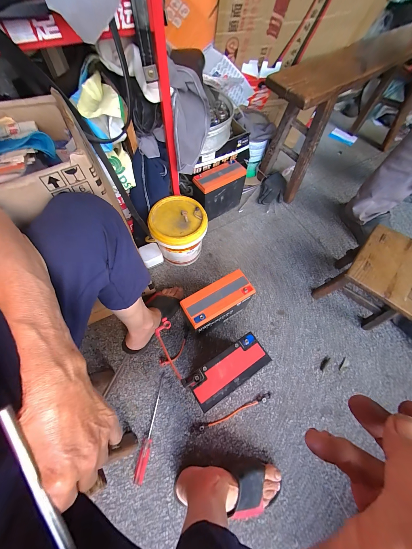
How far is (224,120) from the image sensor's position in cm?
63.8

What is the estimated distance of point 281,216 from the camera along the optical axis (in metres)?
0.881

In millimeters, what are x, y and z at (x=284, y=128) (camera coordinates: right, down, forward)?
(283, -528, 771)

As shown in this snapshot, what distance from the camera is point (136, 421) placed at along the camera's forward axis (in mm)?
544

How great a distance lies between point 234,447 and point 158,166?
74.7 cm

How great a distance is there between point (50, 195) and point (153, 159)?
0.339 meters

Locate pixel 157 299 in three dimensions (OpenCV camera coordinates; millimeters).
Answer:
(-137, 73, 610)

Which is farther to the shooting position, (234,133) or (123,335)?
(234,133)

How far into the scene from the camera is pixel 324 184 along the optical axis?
1.012m

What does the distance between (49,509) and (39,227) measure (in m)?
0.303

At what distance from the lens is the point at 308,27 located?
25.09 inches

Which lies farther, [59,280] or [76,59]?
[76,59]

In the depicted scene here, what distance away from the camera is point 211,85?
690 millimetres

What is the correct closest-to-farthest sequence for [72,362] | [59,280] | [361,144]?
[72,362] → [59,280] → [361,144]

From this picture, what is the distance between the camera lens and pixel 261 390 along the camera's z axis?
58.4 cm

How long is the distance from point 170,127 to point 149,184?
0.152 m

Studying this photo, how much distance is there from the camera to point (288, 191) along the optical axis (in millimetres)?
882

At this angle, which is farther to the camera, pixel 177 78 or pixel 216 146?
pixel 216 146

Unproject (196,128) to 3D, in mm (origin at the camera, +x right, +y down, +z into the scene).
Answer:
(-26, -398, 583)

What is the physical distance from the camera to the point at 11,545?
0.213 m

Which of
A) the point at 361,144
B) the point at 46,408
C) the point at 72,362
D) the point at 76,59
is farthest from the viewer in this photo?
the point at 361,144

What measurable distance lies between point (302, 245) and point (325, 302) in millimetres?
228

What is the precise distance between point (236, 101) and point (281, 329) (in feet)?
2.705
